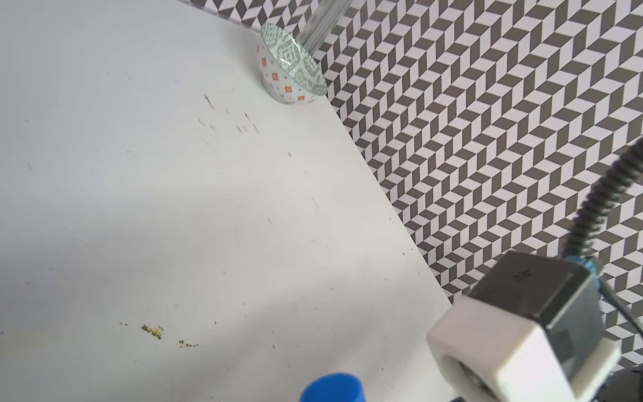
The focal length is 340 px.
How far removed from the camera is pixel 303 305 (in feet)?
1.162

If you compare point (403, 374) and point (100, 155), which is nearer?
point (100, 155)

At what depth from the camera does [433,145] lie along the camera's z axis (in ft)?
2.137

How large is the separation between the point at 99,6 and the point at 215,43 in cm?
14.7

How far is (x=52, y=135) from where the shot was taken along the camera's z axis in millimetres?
278

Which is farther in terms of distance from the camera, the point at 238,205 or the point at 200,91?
the point at 200,91

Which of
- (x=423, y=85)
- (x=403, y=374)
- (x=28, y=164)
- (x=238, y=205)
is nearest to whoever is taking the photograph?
(x=28, y=164)

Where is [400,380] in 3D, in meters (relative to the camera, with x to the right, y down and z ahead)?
(0.100, 0.213, 0.394)

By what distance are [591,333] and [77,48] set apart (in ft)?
1.409

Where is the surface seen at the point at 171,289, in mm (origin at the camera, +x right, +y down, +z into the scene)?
(-120, 68, 268)

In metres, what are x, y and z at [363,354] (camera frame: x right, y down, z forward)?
(0.051, 0.171, 0.375)

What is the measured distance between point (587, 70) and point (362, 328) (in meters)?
0.505

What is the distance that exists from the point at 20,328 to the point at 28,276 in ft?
0.103

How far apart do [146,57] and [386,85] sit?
43.6 cm

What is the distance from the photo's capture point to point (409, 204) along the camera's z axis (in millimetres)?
685

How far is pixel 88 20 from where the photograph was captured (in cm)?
37.3

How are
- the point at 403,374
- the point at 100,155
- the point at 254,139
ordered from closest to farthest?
the point at 100,155 → the point at 403,374 → the point at 254,139

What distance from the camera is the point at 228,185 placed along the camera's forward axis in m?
0.377

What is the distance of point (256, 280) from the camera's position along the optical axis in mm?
330

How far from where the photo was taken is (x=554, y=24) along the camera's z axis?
54.2 centimetres

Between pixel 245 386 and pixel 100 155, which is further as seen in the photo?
pixel 100 155

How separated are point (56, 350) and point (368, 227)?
42.3cm

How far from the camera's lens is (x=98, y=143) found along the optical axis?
11.81 inches
